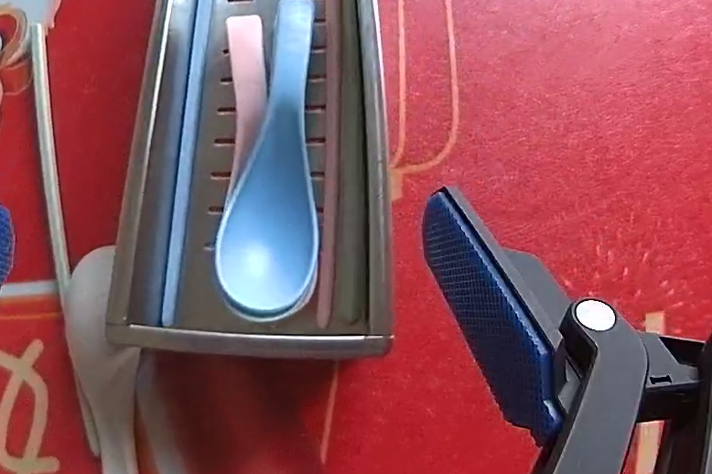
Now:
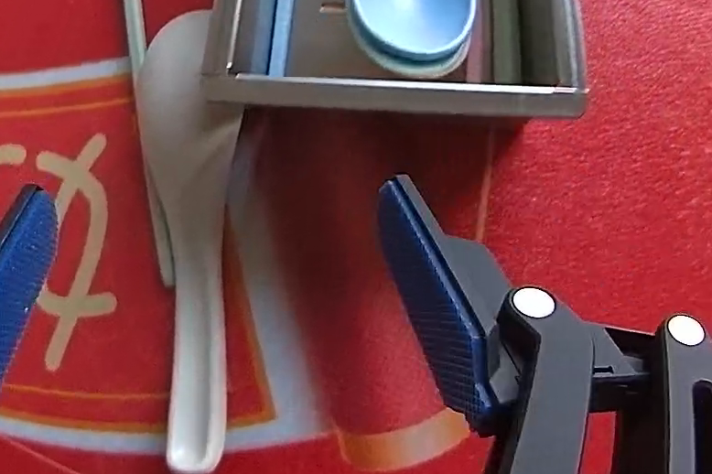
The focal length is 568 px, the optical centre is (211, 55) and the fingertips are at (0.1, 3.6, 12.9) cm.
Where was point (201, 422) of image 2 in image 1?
out of view
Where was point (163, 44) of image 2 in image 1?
[82, 274]
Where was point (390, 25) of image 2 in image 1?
[244, 288]
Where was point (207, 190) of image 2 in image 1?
[120, 390]
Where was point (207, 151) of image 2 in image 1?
[118, 364]
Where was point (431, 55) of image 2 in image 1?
[274, 310]
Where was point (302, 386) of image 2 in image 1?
out of view
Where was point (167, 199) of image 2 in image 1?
[91, 396]
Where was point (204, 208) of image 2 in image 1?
[118, 401]
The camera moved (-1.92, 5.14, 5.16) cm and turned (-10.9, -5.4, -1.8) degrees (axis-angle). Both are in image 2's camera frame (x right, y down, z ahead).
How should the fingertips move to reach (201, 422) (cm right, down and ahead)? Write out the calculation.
Match in image 1: out of view, so can't triangulate
Estimated depth ~ 13.5 cm
Right of the camera ~ -0.3 cm
Down from the camera ~ 10.3 cm
From the fingertips = (right, down, depth) - fingertips = (-0.3, 10.3, 13.5) - (0.1, 3.6, 12.9) = (-0.4, 6.7, 0.6) cm
Would the fingertips close on that exact spot? no
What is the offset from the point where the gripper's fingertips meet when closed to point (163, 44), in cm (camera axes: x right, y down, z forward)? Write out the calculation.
Match in image 1: (82, 274)
Lens distortion: too large to triangulate
Estimated depth ~ 18.8 cm
Right of the camera = (x - centre x) * depth / focal length = (163 - 211) * 18.8 / 568 = -1.6 cm
Down from the camera = (y - centre y) * depth / focal length = (44 - 55) * 18.8 / 568 = -0.4 cm
From the fingertips = (right, down, depth) - fingertips = (-1.6, -0.4, 18.8) - (0.1, 3.6, 12.9) = (-1.7, -4.0, 5.9) cm
Would the fingertips close on that exact spot? no
